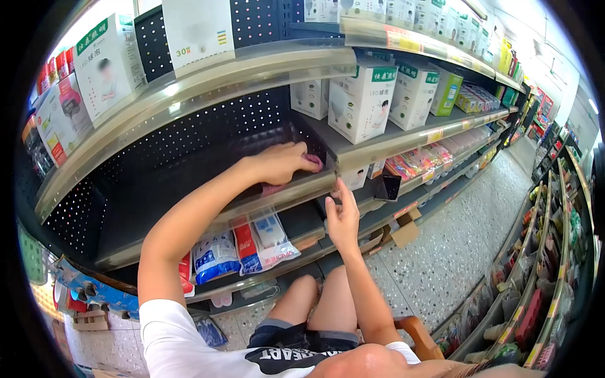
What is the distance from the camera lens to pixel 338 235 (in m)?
0.370

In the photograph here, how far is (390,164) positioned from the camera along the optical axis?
69.0 cm

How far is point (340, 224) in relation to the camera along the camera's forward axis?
1.212 ft

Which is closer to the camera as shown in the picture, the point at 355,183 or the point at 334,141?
the point at 334,141

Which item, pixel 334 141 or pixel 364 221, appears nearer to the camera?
pixel 334 141

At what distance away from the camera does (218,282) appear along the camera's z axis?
655mm

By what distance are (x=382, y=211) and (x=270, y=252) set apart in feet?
1.966

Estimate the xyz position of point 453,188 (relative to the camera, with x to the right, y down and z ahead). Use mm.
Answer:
(1269, -27, 1397)

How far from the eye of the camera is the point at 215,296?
878 millimetres

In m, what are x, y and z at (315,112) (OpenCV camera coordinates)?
(0.010, -0.199, 0.458)

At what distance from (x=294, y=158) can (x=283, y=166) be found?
30 mm

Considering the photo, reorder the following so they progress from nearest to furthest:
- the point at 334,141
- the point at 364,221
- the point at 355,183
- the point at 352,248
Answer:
the point at 352,248
the point at 334,141
the point at 355,183
the point at 364,221

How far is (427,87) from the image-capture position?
1.142 ft

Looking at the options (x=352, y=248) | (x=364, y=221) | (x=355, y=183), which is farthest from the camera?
(x=364, y=221)

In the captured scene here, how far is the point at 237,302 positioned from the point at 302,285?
19.32 inches

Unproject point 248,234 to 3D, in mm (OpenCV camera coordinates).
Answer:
(-185, 123, 539)

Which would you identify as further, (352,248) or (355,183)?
(355,183)

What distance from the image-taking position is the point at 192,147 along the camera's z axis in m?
0.487

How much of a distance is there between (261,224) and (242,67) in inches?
18.09

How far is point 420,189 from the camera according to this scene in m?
0.970

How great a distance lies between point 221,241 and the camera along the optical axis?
506mm

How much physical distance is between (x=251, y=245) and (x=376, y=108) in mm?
466

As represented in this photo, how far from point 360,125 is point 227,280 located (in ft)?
2.411
